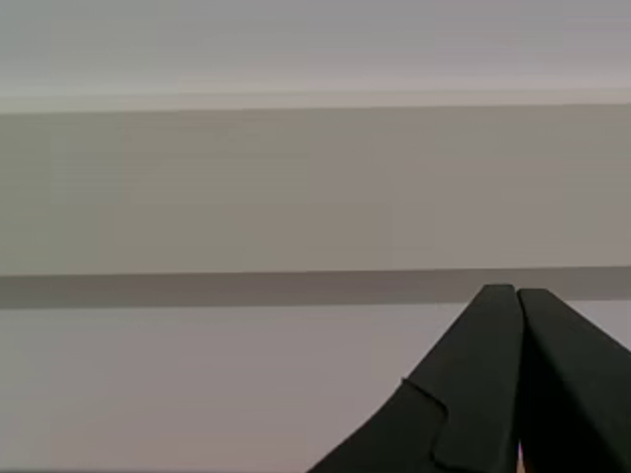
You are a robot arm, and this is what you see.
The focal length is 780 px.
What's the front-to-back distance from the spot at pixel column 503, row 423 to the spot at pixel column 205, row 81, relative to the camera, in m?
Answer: 0.314 m.
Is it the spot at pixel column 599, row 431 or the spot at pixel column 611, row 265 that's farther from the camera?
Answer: The spot at pixel column 611, row 265.
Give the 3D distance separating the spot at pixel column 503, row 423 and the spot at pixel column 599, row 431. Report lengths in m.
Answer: 0.008 m.
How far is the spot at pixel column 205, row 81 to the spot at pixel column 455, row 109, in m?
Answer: 0.121 m.
